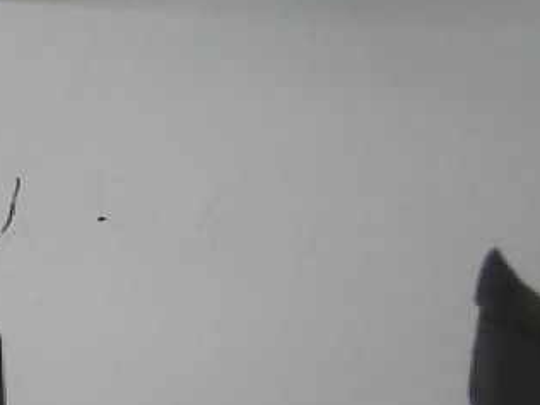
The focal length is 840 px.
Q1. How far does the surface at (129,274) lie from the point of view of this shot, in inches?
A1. roughly 12.6 inches

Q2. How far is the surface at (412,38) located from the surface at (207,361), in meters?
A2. roughly 0.166 meters

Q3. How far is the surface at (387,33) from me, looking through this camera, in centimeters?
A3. roughly 37.0 centimeters

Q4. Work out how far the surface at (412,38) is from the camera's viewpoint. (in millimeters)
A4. roughly 370 millimeters

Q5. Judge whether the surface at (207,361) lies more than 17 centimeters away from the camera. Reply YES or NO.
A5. YES

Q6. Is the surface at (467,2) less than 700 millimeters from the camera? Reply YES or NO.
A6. YES

